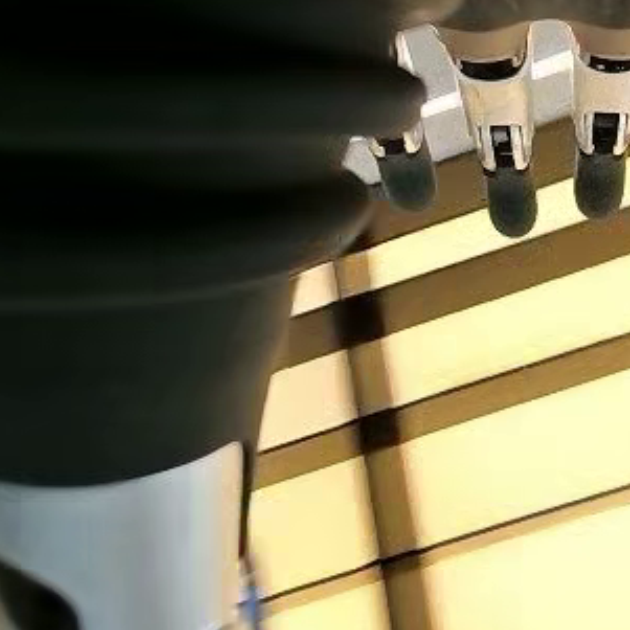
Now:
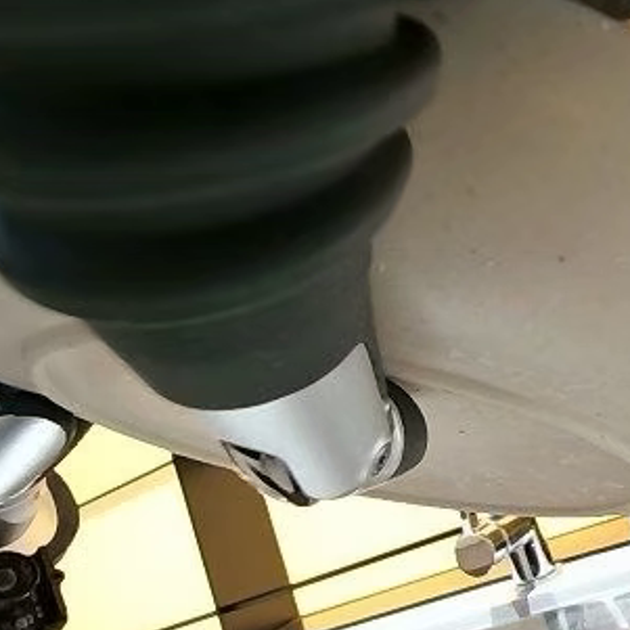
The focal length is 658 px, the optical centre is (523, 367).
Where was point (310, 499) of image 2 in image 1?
moved
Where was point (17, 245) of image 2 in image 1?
on the gripper
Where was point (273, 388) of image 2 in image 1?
on the gripper
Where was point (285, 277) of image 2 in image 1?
on the gripper
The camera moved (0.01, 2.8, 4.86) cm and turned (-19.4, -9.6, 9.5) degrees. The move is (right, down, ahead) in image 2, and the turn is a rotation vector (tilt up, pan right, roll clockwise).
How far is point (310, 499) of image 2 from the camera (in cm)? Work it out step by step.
Match in image 1: it moved, so can't triangulate
Depth ≈ 11.0 cm
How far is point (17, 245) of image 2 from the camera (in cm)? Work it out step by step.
Match in image 1: it moves with the camera, so can't triangulate
Depth ≈ 6.2 cm
